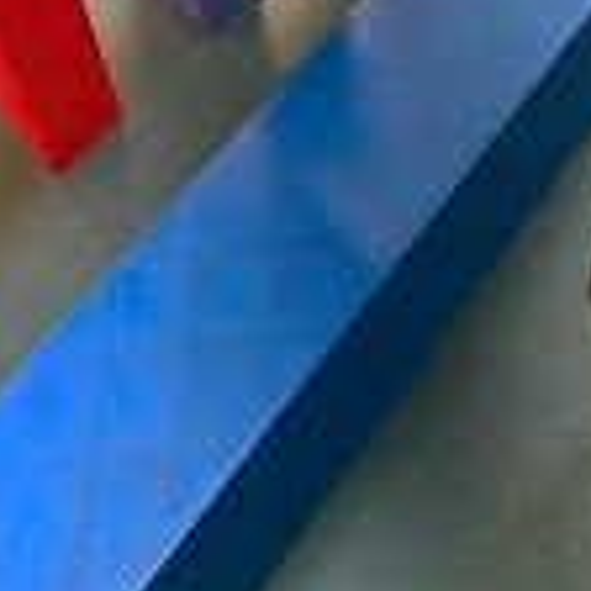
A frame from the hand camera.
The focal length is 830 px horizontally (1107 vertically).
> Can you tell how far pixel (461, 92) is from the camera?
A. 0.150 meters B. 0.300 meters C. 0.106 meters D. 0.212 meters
A.
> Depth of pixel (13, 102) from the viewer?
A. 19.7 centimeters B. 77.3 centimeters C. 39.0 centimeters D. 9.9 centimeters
A.
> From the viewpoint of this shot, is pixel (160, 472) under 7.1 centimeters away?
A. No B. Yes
A.
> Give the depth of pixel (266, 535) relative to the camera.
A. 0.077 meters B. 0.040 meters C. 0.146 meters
C.
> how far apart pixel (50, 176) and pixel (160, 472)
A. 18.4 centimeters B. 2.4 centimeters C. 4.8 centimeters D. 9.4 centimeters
D.
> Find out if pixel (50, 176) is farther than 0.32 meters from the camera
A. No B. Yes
A.
